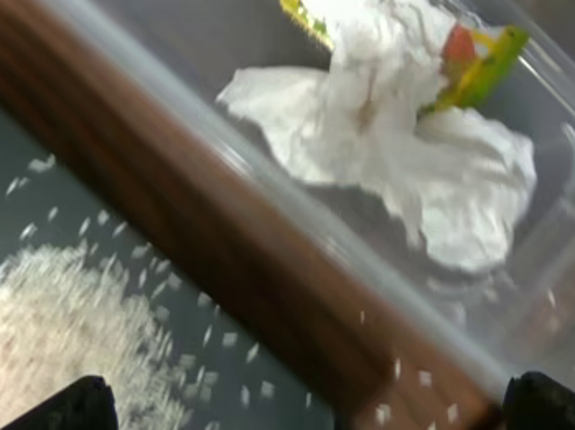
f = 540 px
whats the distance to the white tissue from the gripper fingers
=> approx. 14.9 cm
